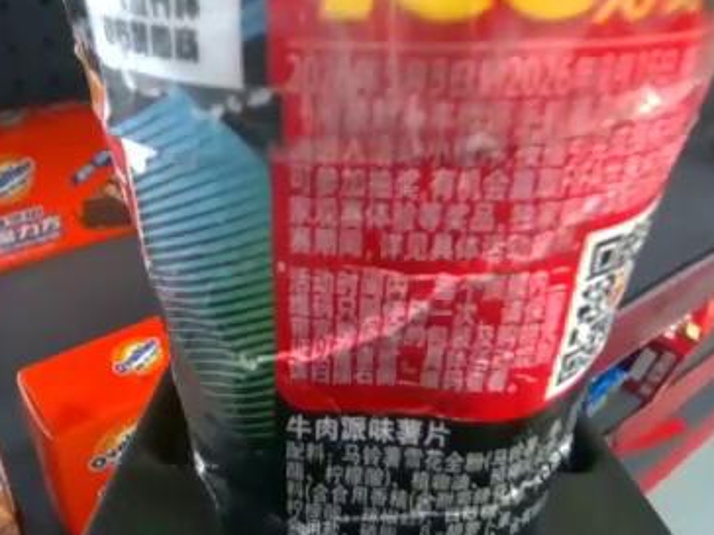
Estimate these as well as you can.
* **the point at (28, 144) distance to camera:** 401mm
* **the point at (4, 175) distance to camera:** 398mm
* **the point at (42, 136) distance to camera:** 405mm
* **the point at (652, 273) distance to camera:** 646mm
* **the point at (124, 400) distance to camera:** 255mm
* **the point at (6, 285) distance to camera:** 435mm
